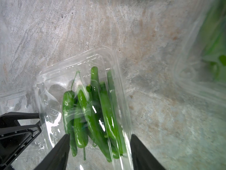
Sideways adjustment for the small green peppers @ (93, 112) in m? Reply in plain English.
The TCP must translate sideways to align with the small green peppers @ (93, 112), by 0.015 m to the left.
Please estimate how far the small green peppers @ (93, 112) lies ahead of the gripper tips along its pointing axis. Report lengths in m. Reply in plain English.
The axial distance from the jaws to the small green peppers @ (93, 112) is 0.047 m.
